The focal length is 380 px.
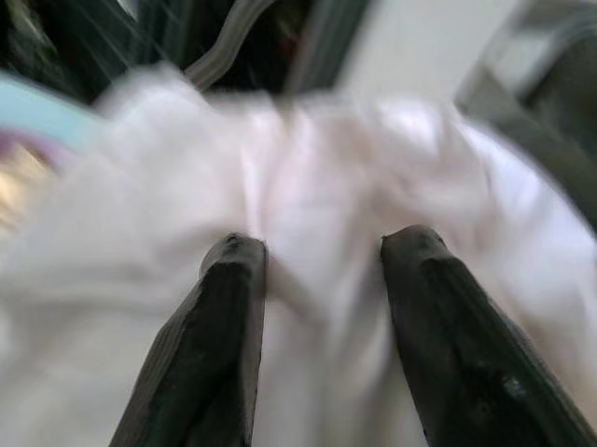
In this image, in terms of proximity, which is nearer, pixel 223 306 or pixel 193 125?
pixel 223 306

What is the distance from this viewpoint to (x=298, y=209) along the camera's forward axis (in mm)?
98

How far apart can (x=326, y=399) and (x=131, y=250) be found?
0.205ft

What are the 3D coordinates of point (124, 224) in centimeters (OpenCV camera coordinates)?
(-4.9, 0.2, 10.5)

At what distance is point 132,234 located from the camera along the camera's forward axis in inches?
4.06

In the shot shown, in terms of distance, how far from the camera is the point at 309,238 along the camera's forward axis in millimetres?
95

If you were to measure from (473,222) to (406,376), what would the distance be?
2.52 inches

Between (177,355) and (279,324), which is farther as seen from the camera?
(279,324)

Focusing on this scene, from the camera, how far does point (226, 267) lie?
0.246 ft

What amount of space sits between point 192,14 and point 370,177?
0.934 meters

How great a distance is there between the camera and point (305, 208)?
9.8cm

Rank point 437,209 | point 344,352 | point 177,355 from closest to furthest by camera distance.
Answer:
point 177,355
point 344,352
point 437,209

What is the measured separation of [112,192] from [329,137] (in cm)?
6.6

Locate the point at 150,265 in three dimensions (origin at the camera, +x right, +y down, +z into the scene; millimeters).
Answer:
(-39, 12, 100)

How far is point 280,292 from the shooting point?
3.69 inches

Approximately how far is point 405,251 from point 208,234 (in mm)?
51

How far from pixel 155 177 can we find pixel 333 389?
0.257 feet

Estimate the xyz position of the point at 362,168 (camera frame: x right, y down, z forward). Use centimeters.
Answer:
(1.9, -1.5, 11.0)

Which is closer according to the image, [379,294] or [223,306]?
[223,306]

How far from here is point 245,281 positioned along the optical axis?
0.237ft

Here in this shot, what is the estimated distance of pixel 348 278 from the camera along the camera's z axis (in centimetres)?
9.2

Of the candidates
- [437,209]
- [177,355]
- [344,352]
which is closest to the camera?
[177,355]

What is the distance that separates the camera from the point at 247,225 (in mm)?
101
